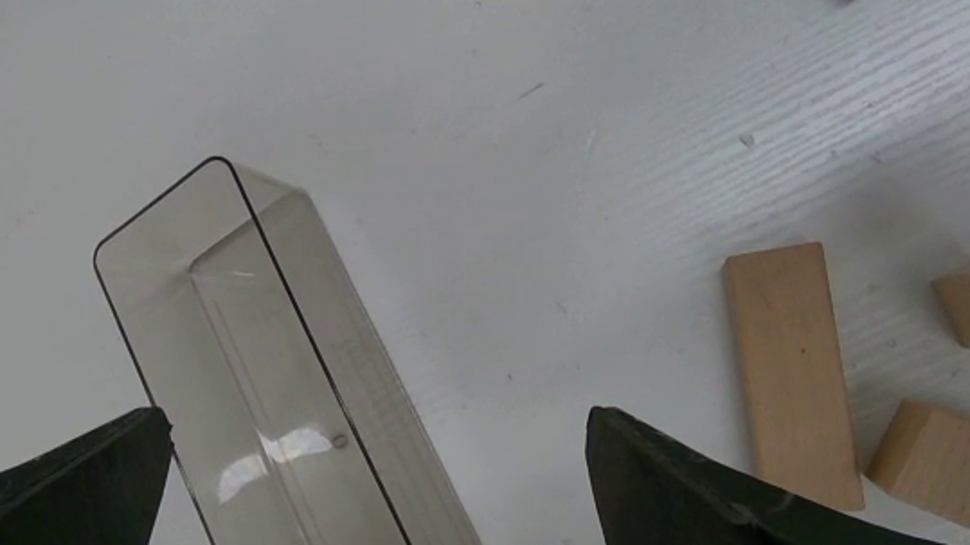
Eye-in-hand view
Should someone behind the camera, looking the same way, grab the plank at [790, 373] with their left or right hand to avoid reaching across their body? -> right
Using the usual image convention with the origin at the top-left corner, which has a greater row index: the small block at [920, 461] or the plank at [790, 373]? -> the small block
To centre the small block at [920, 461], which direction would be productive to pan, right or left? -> right
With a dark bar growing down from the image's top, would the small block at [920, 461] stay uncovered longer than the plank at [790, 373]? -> yes
